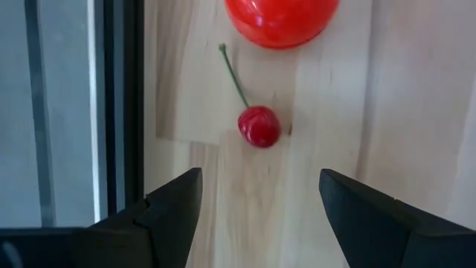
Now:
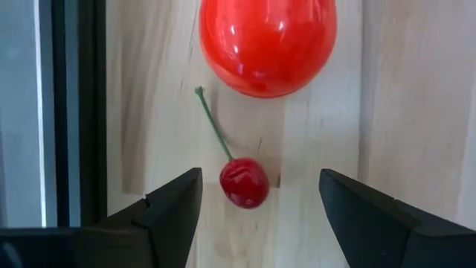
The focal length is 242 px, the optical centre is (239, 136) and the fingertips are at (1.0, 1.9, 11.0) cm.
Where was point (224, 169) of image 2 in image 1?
[242, 114]
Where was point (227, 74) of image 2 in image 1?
[246, 27]
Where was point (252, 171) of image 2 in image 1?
[266, 116]
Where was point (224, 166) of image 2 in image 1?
[242, 112]
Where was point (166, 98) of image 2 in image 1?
[193, 55]
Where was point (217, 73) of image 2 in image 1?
[238, 28]
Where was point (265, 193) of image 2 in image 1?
[277, 136]
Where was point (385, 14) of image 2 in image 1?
out of view
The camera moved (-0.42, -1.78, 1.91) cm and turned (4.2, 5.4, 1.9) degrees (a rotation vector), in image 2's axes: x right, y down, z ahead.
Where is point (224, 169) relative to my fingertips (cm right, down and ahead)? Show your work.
Match in image 1: (242, 114)
Lens distortion: small
With the camera's turn undone = (242, 114) rotated by (-4.2, -5.4, -1.9) degrees = (219, 132)
Shift in y = 132 - 169 = -37 px
Pixels from centre = 132 - 136 = -4 px
Depth = (focal length × move down - pixels from centre × move ahead) / shift = (242 × (-1.78) - (-4) × 1.91) / (-37) = (-430.76 - (-7.64)) / (-37) = -423.12 / (-37) = 11.4 cm
Right of the camera = (x - centre x) × depth / focal length = (224 - 239) × 11.4 / 242 = -0.7 cm
Down from the camera = (y - centre y) × depth / focal length = (169 - 136) × 11.4 / 242 = 1.6 cm
From the fingertips = (right, down, depth) - fingertips = (-0.7, 1.6, 11.4) - (1.0, 1.9, 11.0) = (-1.7, -0.3, 0.4) cm
Would closing now pinch that exact spot? maybe
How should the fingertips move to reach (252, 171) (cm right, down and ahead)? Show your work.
Match in image 1: (266, 116)
Lens distortion: small
With the camera's turn undone = (266, 116) rotated by (-4.2, -5.4, -1.9) degrees = (243, 133)
Shift in y = 133 - 171 = -38 px
Pixels from centre = 133 - 136 = -3 px
Depth = (focal length × move down - pixels from centre × move ahead) / shift = (242 × (-1.78) - (-3) × 1.91) / (-38) = (-430.76 - (-5.73)) / (-38) = -425.03 / (-38) = 11.2 cm
Right of the camera = (x - centre x) × depth / focal length = (252 - 239) × 11.2 / 242 = 0.6 cm
Down from the camera = (y - centre y) × depth / focal length = (171 - 136) × 11.2 / 242 = 1.6 cm
From the fingertips = (right, down, depth) - fingertips = (0.6, 1.6, 11.2) - (1.0, 1.9, 11.0) = (-0.4, -0.3, 0.2) cm
Would closing now pinch that exact spot? yes
